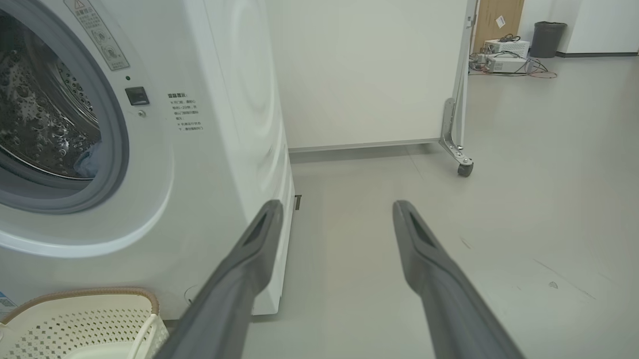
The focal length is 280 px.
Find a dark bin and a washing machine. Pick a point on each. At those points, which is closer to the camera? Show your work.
Dark bin: pixel (547, 30), depth ≈ 218.0 cm
Washing machine: pixel (123, 146), depth ≈ 36.6 cm
Compare the depths: 36.6 < 218.0
Closer to the camera: washing machine
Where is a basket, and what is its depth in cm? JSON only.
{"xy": [82, 337], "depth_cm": 52.5}
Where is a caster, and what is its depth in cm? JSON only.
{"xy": [466, 168], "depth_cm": 97.6}
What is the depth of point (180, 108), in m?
0.324
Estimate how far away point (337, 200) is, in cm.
91.5
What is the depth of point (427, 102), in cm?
102.1
